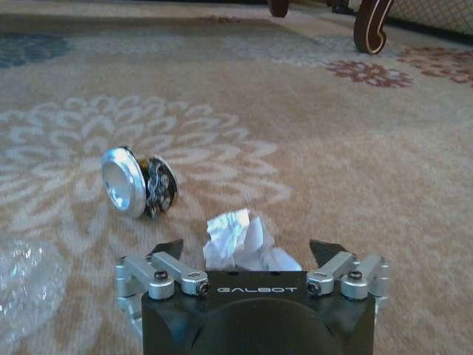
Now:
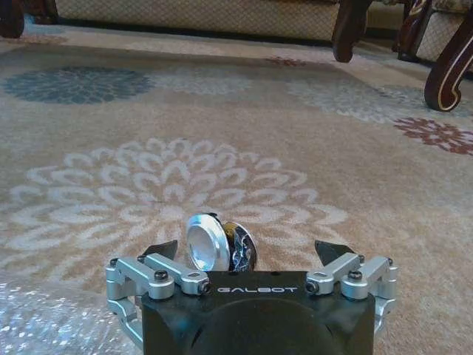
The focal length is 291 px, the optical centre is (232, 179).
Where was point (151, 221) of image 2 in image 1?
[69, 174]
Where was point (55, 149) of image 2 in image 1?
out of view
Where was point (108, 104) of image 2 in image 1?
[18, 69]
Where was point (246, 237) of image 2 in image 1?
[162, 165]
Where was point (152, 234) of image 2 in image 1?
[70, 184]
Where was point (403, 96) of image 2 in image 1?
[336, 43]
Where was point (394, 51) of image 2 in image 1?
[329, 5]
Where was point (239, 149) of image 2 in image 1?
[168, 99]
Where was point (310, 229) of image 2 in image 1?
[240, 162]
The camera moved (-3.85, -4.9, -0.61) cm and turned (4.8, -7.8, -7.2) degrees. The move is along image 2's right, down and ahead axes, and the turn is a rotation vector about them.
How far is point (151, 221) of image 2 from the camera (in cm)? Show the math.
Same point in image 1: (69, 174)
Lens distortion: small
Corrected for the turn = (69, 174) rotated by (-4.8, 7.8, 7.2) degrees = (118, 181)
Shift in y = 181 - 221 = -40 px
Pixels from centre = 181 - 179 = 2 px
Depth = (focal length * move down - pixels from centre * move ahead) / shift = (291 * (-4.9) - 2 * (-0.61)) / (-40) = (-1425.9 - (-1.22)) / (-40) = -1424.68 / (-40) = 35.6 cm
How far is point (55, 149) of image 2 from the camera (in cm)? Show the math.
Same point in image 1: out of view, so can't triangulate
Estimated depth ≈ 47.6 cm
